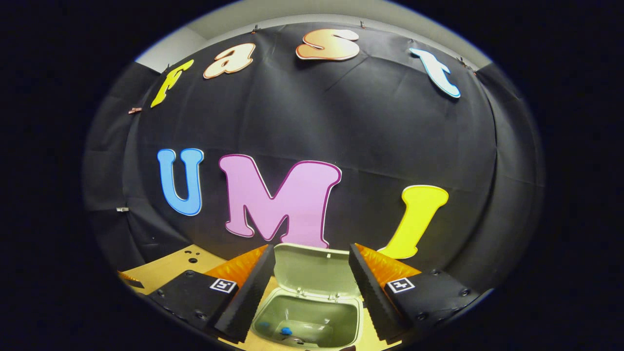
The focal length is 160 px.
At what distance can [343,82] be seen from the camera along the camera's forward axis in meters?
0.318

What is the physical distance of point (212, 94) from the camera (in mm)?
361

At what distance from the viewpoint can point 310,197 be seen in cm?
38.0

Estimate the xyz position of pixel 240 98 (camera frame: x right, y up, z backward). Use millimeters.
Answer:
(-213, 273, -357)

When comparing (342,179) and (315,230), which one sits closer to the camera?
(342,179)

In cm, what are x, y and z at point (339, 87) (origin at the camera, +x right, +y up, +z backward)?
(6.7, 26.5, -32.3)

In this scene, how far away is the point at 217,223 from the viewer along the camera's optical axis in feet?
1.521

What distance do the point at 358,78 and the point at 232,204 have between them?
0.539 m

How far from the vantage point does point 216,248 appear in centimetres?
54.8

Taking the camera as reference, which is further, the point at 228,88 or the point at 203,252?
the point at 203,252

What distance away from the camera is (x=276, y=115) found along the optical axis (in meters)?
0.356

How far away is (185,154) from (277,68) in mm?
440

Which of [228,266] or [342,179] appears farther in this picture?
[342,179]

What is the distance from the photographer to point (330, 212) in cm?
38.4

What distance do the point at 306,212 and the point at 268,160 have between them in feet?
0.582

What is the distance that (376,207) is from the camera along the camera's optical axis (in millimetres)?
364

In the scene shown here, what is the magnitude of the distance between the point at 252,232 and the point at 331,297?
1.049 ft

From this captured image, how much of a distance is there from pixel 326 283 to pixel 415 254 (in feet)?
1.175

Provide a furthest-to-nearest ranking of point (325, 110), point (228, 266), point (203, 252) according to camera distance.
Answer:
1. point (203, 252)
2. point (325, 110)
3. point (228, 266)

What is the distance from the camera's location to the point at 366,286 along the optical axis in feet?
0.254

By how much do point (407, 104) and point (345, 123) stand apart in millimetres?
187

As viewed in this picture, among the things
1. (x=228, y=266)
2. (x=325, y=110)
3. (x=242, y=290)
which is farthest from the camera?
(x=325, y=110)

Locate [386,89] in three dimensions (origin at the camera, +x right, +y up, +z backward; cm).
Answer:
(19.0, 26.7, -30.4)
